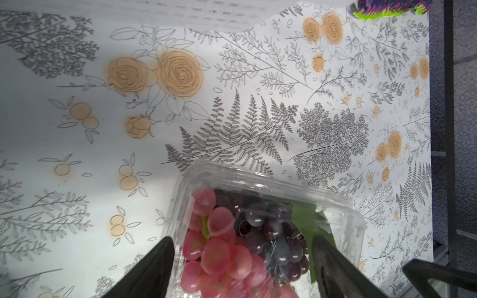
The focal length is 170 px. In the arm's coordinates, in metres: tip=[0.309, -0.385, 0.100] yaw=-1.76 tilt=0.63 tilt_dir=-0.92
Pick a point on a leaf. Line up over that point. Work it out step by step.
Leaf: at (126, 33)
Going straight down, the gripper lands at: (206, 201)
Offset right in the image ≈ -0.064 m
Offset up in the image ≈ 0.137 m
Image right, in the arm's axes = (cos(yaw), sin(yaw)) = (cos(-1.76), sin(-1.76)) = (-0.188, -0.982)
Image up, in the arm's axes = (-sin(yaw), cos(yaw)) = (0.982, -0.188)
Move = offset right · image right + offset up · image up = -0.064 · (-0.188, -0.982) + 0.137 · (0.982, -0.188) = (0.147, 0.037) m
New position = tip + move = (0.309, -0.385) + (0.147, 0.037) = (0.456, -0.348) m
Length of the move = √(0.147² + 0.037²) = 0.152 m
Lined up already (within 0.02 m)? 0.152 ≥ 0.02, so no
